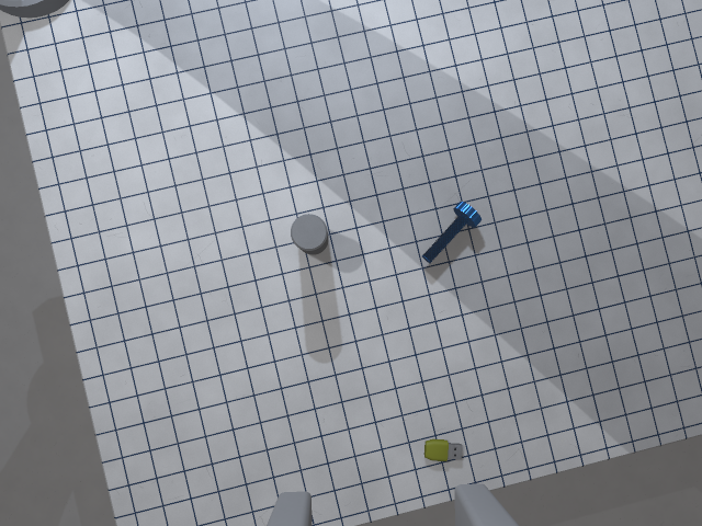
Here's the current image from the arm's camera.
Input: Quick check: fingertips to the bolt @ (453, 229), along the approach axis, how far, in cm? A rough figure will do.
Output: That'd be 28 centimeters.
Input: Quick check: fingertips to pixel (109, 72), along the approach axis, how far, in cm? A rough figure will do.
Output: That'd be 30 centimeters.
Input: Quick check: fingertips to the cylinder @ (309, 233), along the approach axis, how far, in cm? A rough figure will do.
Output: That'd be 23 centimeters.
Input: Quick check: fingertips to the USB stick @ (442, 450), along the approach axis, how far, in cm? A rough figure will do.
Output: That'd be 28 centimeters.
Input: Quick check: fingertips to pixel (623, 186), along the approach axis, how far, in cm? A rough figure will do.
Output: That'd be 30 centimeters.
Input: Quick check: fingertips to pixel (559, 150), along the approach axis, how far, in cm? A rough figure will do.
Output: That'd be 30 centimeters.
